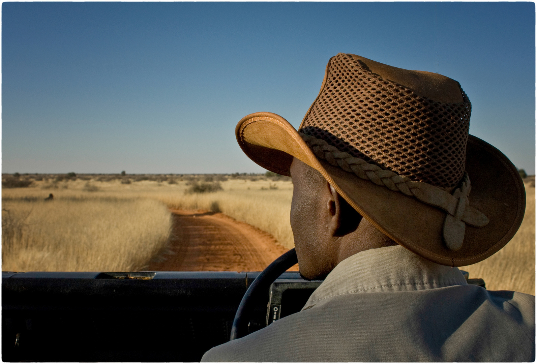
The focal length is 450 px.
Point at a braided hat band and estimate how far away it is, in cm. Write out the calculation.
Pixel: (410, 188)
Edges: (298, 133), (484, 225)
Size in pixels = sqrt((484 - 298)**2 + (225 - 133)**2) = 208 px
Actual size ~ 23.4 cm
Depth = focal length * actual size / size in pixels = 450 * 23.4 / 208 = 50.6 cm
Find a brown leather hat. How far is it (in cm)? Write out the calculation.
Pixel: (400, 158)
Edges: (254, 113), (518, 222)
Size in pixels = sqrt((518 - 254)**2 + (222 - 113)**2) = 286 px
Actual size ~ 33.2 cm
Depth = focal length * actual size / size in pixels = 450 * 33.2 / 286 = 52.2 cm
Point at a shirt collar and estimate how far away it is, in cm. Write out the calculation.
Pixel: (384, 274)
Edges: (314, 292), (457, 268)
Size in pixels = sqrt((457 - 314)**2 + (292 - 268)**2) = 145 px
Actual size ~ 15.3 cm
Depth = focal length * actual size / size in pixels = 450 * 15.3 / 145 = 47.5 cm
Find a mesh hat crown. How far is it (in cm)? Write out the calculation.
Pixel: (390, 124)
Edges: (319, 93), (464, 156)
Size in pixels = sqrt((464 - 319)**2 + (156 - 93)**2) = 158 px
Actual size ~ 18.3 cm
Depth = focal length * actual size / size in pixels = 450 * 18.3 / 158 = 52.1 cm
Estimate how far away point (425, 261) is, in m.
0.49
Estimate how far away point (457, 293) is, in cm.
46.7
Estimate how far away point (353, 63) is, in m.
0.55
